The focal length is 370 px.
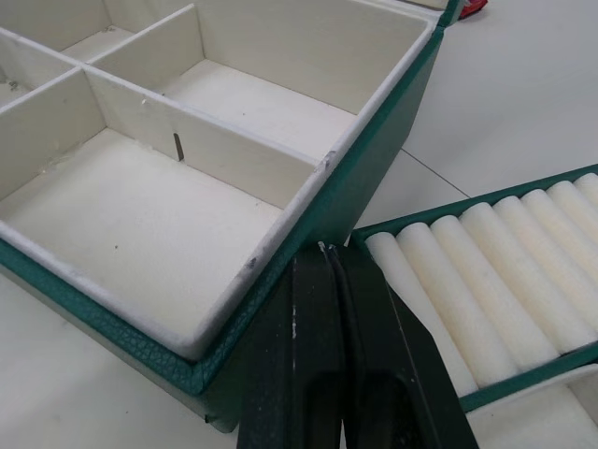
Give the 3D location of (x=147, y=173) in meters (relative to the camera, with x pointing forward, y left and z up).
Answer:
(0.182, 0.076, 0.025)

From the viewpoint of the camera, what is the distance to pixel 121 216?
0.168 m

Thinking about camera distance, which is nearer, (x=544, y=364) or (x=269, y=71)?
(x=544, y=364)

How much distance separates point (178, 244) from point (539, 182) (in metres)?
0.165

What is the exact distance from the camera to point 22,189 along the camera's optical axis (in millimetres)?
173

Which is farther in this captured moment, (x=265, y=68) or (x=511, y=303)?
(x=265, y=68)

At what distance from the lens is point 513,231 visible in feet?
0.493

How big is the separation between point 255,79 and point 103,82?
0.304 feet

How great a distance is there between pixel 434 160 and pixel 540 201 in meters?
0.060

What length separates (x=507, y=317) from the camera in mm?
126

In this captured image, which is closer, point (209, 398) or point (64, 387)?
point (209, 398)

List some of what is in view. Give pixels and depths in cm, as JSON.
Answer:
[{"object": "tray", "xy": [494, 280], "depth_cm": 13.5}]

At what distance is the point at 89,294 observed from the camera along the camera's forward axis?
0.256 ft

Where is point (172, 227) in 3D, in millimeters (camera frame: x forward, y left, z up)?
(166, 57, -2)

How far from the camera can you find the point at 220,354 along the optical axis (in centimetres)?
7.2

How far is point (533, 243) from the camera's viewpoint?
5.75 inches

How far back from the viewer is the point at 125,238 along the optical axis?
0.162 metres
